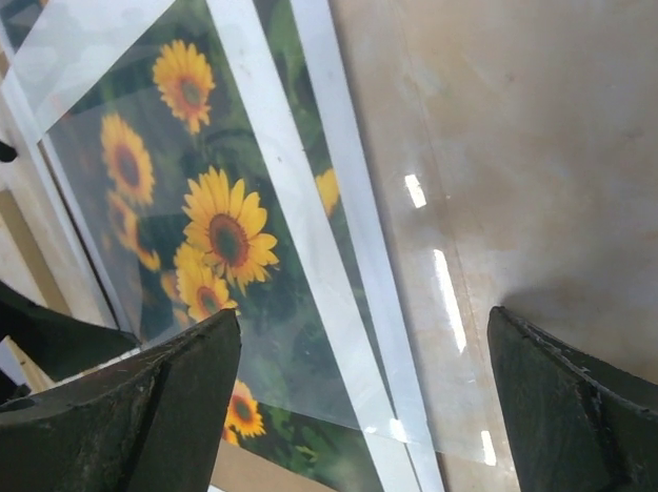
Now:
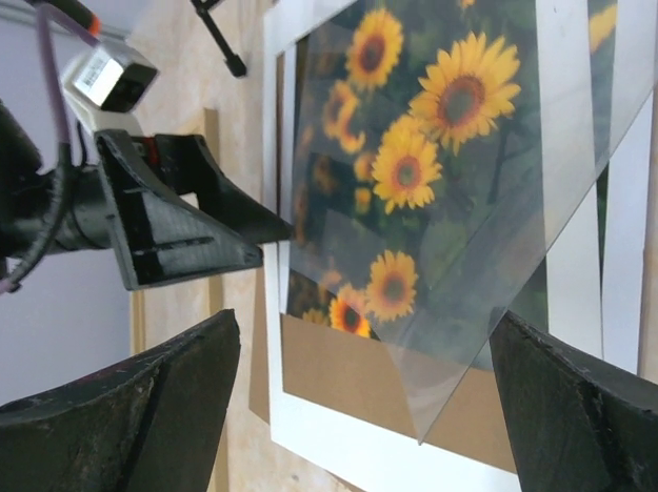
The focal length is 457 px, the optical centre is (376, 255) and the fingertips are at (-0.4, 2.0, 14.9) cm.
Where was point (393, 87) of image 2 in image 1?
[161, 209]
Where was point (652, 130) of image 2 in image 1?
[403, 310]
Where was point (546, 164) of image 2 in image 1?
[326, 325]
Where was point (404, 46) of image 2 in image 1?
[154, 165]
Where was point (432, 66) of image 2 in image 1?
[188, 195]
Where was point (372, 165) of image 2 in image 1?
[176, 288]
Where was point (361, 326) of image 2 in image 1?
[229, 436]
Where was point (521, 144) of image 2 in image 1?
[297, 298]
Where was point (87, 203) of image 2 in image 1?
out of view
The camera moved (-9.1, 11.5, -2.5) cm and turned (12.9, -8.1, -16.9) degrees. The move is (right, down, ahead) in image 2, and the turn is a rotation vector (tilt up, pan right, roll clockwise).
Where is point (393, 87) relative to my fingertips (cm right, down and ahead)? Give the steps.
Match in image 1: (161, 209)
Lens distortion: small
Without the rotation = (161, 209) rotated by (-12.9, 8.1, 16.9) degrees = (243, 263)
Parallax in y = 263 − 87 = 176 px
Pixels from centre = 263 − 255 = 8 px
Depth = (focal length × move down − pixels from centre × move ahead) ÷ parallax = (457 × 11.5 − 8 × (-2.5)) ÷ 176 = (5255.5 − (-20)) ÷ 176 = 5275.5 ÷ 176 = 30.0 cm
Right of the camera = (x − centre x) × depth ÷ focal length = (393 − 376) × 30.0 ÷ 457 = 1.1 cm
Down from the camera = (y − centre y) × depth ÷ focal length = (87 − 255) × 30.0 ÷ 457 = -11.0 cm
From the fingertips = (right, down, depth) − fingertips = (1.1, -11.0, 30.0) − (-0.4, 2.0, 14.9) = (1.5, -13.0, 15.1) cm
Between the fingers? no
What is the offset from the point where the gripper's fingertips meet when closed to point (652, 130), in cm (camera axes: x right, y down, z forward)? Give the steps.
Match in image 1: (403, 310)
Lens distortion: small
Without the rotation = (403, 310) rotated by (-12.9, 8.1, 16.9) degrees = (437, 436)
Parallax in y = 436 − 130 = 306 px
Pixels from centre = 436 − 255 = 181 px
Depth = (focal length × move down − pixels from centre × move ahead) ÷ parallax = (457 × 11.5 − 181 × (-2.5)) ÷ 306 = (5255.5 − (-452.5)) ÷ 306 = 5708 ÷ 306 = 18.7 cm
Right of the camera = (x − centre x) × depth ÷ focal length = (652 − 376) × 18.7 ÷ 457 = 11.3 cm
Down from the camera = (y − centre y) × depth ÷ focal length = (130 − 255) × 18.7 ÷ 457 = -5.1 cm
From the fingertips = (right, down, depth) − fingertips = (11.3, -5.1, 18.7) − (-0.4, 2.0, 14.9) = (11.7, -7.1, 3.8) cm
Between the fingers? no
